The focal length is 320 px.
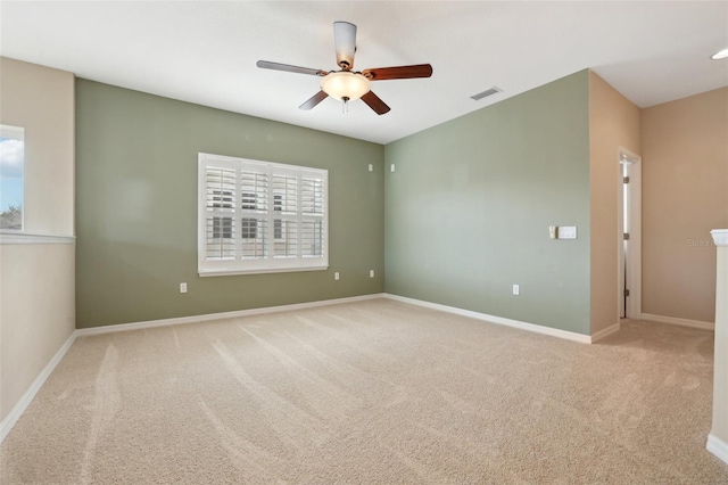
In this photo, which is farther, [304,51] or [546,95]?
[546,95]

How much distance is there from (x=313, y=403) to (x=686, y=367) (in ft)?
10.2

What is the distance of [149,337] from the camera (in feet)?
11.5

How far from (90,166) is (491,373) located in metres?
4.67

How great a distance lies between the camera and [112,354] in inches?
117

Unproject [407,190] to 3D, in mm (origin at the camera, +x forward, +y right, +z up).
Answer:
(5531, 765, 904)

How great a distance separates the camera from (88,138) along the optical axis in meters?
3.57

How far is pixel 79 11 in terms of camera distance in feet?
8.08

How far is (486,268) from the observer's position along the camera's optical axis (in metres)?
4.29

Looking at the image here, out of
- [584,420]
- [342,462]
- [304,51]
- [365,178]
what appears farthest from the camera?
[365,178]

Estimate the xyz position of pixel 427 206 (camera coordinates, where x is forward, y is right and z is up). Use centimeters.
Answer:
(518, 103, 59)

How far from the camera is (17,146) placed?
3125mm

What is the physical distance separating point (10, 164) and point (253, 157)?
2427 mm

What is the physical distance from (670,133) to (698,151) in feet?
1.29

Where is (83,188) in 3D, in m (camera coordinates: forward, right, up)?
(3.54, -3.14, 0.60)

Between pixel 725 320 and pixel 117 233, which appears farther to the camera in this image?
pixel 117 233

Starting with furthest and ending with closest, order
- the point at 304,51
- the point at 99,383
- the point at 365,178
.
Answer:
the point at 365,178
the point at 304,51
the point at 99,383

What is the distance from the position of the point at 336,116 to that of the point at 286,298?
2825mm

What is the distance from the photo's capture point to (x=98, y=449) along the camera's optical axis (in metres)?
1.64

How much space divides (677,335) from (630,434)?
2.75m

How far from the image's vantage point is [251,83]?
3596 millimetres

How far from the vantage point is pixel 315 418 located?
1.92 m

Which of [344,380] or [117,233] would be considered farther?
[117,233]
